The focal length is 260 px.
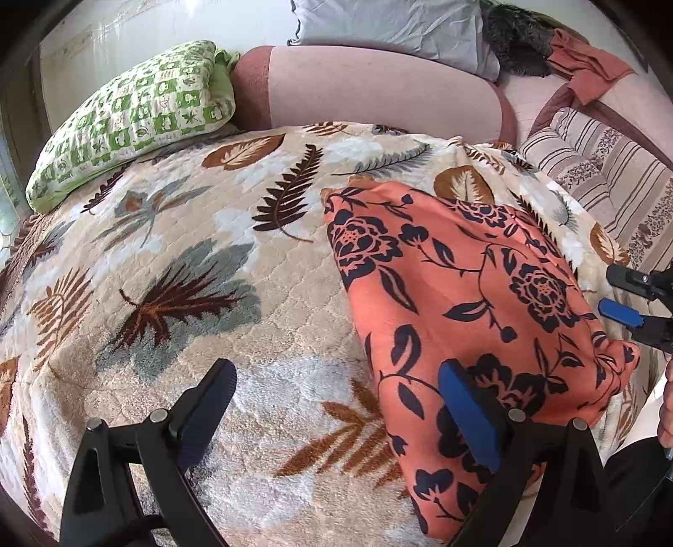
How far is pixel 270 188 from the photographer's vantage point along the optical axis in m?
0.296

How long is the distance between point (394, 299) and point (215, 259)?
6.51 inches

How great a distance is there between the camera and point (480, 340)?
0.429 feet

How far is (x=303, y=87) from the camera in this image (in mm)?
427

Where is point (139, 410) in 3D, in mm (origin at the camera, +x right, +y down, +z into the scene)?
(-132, 81, 122)

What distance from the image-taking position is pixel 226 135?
411 millimetres

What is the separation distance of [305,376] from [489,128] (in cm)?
75.8

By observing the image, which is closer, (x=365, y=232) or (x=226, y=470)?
(x=226, y=470)

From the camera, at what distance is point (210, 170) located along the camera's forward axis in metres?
0.325

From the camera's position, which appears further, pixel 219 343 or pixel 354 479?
pixel 219 343

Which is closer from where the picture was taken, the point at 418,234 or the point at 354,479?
the point at 354,479

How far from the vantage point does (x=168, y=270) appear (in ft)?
0.673

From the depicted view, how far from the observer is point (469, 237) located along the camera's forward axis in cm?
18.9

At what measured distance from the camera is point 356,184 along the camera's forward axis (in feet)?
0.747

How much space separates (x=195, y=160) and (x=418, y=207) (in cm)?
35.7

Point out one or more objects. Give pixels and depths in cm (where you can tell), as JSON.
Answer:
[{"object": "green checked pillow", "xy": [125, 113]}, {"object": "striped cushion", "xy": [609, 180]}, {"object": "reddish cloth", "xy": [589, 67]}, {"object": "orange garment", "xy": [462, 294], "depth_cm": 15.2}, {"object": "grey pillow", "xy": [400, 25]}, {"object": "leaf-patterned blanket", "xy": [189, 252], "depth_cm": 22.1}]

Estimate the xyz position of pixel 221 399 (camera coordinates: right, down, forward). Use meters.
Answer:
(-0.046, 0.045, 0.090)

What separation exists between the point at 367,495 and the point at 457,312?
0.121 meters
